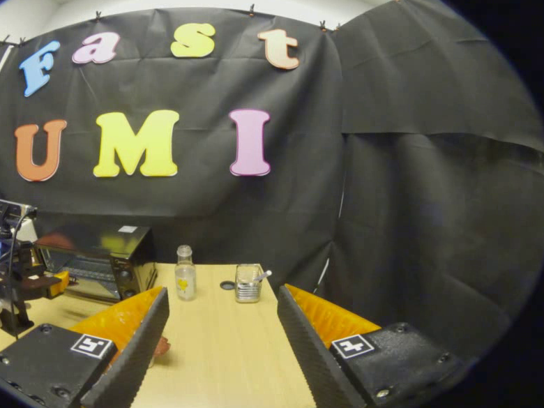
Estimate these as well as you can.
Operator: whether point <201, 124> is farther from the viewer than point <229, 328>
True or false?
Robot: True.
Operator: whether point <294, 114> is farther from the viewer than point <397, 237>
True or false?
Robot: True.
Operator: Using depth, how far is point <201, 124> from point <68, 155>? No need to be exact. Use a full sentence.
Robot: The Euclidean distance from point <201, 124> to point <68, 155> measures 23 in.
Operator: Is the camera more than 50 in away from point <68, 155>? True or false?
Robot: False.
Operator: How far does the camera sit from point <132, 58>? No need to be exact. Use a full sentence.
Robot: Point <132, 58> lies at roughly 24 in from the camera.
Operator: please estimate depth for point <353, 277>
No need to be exact. Use a full sentence.
Robot: From the lens, point <353, 277> is about 35 in away.
Operator: Can you estimate how far point <229, 328> is from point <132, 58>? No need to be exact. Use a full sentence.
Robot: The Euclidean distance from point <132, 58> to point <229, 328> measures 46 in.
